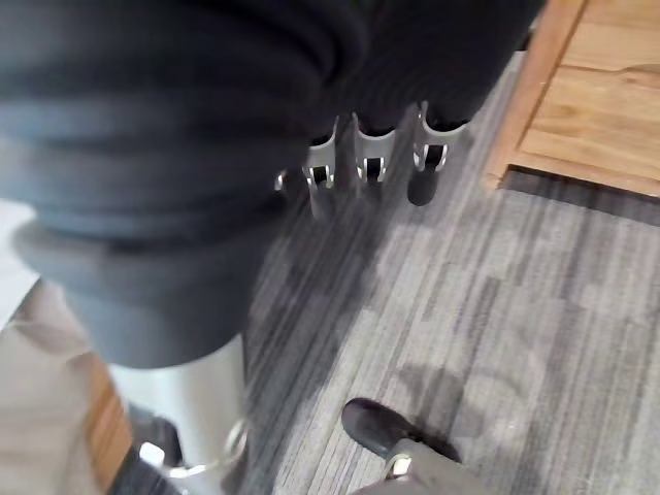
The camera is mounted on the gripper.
- Estimate the camera's range to the point at x=255, y=335. (in mm)
- 721 millimetres
- From the point at x=72, y=135, how far is the point at x=224, y=298 in mm?
- 57 millimetres
- In this picture, how far from the camera is the point at x=333, y=110 in mm?
- 99 millimetres
- How far from the camera would you say the point at x=289, y=80 is in mm?
- 65 millimetres
- For the point at x=72, y=135 and the point at x=602, y=382, whose distance to the camera is larger?
- the point at x=602, y=382
